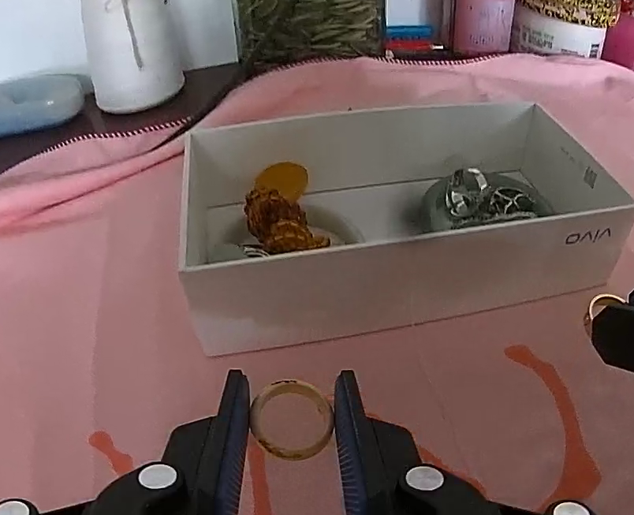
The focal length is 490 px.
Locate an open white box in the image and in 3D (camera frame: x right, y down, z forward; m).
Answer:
(409,288), at (0.034, 0.011, 0.174)

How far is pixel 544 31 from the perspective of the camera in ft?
1.208

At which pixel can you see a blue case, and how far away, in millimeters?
(11,108), 336 millimeters

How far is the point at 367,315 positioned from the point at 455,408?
0.156 feet

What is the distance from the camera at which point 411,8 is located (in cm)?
41.3

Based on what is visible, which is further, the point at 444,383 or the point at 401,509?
the point at 444,383

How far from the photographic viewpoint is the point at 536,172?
0.246m

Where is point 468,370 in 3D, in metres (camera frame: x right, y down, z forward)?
(0.058, 0.042, 0.174)

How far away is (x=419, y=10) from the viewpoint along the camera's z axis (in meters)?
0.416

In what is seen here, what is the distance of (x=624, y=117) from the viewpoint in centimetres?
31.9

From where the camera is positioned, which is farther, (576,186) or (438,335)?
(576,186)

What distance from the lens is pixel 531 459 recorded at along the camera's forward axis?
0.146 metres

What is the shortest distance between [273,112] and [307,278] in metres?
0.175

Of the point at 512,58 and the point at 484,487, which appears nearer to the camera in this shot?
the point at 484,487

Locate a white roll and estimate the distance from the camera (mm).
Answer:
[131, 35], 307 mm

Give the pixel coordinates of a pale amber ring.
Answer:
(295, 451)

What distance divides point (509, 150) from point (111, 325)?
0.732 feet

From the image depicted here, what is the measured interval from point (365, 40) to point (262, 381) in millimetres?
272

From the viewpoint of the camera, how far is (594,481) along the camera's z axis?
13.6 centimetres

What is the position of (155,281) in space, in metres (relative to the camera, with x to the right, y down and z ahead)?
(-0.073, 0.011, 0.210)

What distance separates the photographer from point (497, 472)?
144 mm
